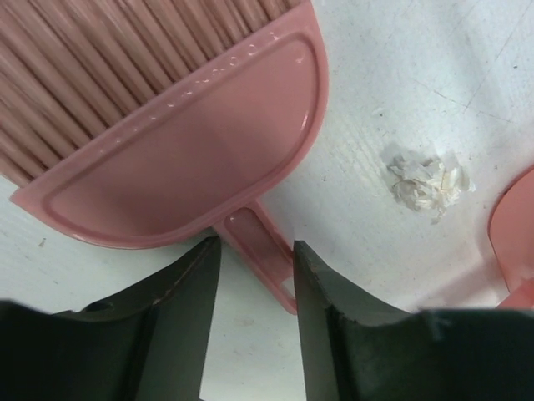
Am I, at my fingertips, closer than 0.03 m to the pink brush seen at column 179, row 146? -> no
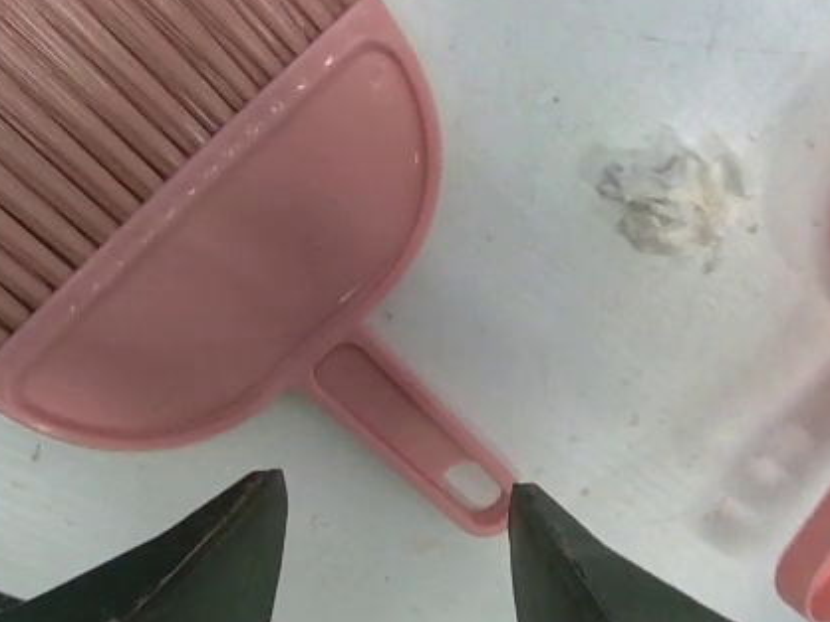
Am I, at my fingertips, closer than 0.04 m to the brush handle seen at column 417, row 440? -> no
